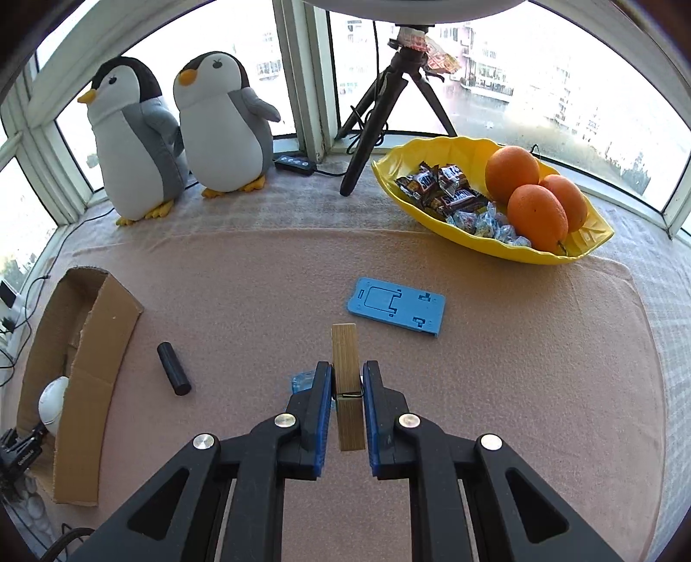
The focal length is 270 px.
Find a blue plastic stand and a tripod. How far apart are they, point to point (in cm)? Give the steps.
Blue plastic stand: pixel (397, 304), depth ≈ 21.7 cm
Tripod: pixel (388, 100), depth ≈ 22.4 cm
Gap across the image ≈ 21.8 cm
Depth gap = 22.4 − 21.7 = 0.7 cm
Total distance = √(gap across the image² + depth gap²) = √(21.8² + 0.7²) = 21.8 cm
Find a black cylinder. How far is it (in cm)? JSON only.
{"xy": [173, 368], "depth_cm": 18.9}
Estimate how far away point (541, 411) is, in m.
0.16
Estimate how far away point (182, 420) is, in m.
0.18
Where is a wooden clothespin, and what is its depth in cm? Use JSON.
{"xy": [346, 371], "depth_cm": 11.5}
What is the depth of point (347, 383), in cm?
11.2
